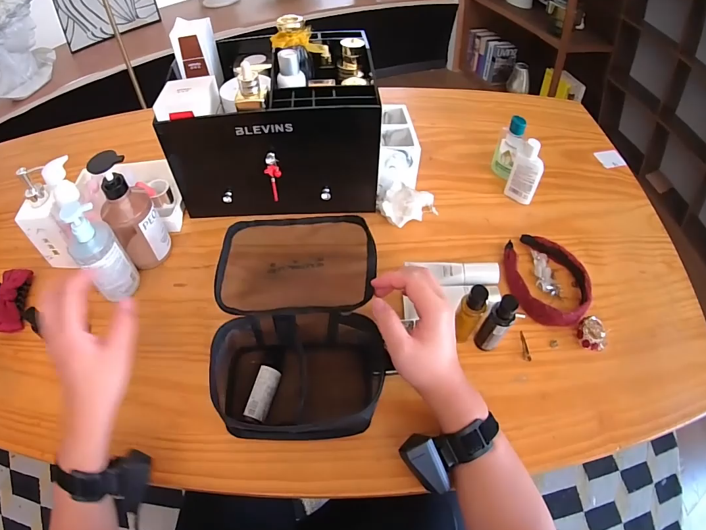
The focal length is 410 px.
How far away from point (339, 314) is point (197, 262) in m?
0.27

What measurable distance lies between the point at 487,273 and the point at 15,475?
1514mm

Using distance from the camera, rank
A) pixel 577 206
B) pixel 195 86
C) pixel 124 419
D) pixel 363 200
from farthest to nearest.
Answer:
pixel 577 206 > pixel 363 200 > pixel 195 86 > pixel 124 419

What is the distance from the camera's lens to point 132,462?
31.8 cm

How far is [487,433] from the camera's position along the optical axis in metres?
0.37

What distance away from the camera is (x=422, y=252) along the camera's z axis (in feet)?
1.95

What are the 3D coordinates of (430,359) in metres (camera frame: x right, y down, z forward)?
(0.076, 0.088, 0.374)

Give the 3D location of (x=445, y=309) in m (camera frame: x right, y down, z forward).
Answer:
(0.089, 0.042, 0.379)

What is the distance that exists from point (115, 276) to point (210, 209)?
0.608 ft

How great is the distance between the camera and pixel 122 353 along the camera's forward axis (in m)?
0.32

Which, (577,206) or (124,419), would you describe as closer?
(124,419)

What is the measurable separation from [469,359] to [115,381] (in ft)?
1.34

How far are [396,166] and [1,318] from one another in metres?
0.67

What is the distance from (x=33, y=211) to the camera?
46.0 centimetres

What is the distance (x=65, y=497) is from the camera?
0.893ft

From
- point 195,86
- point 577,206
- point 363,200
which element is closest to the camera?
point 195,86

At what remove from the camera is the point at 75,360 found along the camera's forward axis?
29.7 centimetres

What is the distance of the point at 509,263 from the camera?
56.8 cm

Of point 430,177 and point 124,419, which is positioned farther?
point 430,177

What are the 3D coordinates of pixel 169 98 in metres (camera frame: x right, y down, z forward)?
(-0.235, -0.224, 0.465)

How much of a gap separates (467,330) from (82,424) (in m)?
0.45

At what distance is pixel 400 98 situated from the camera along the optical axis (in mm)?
861
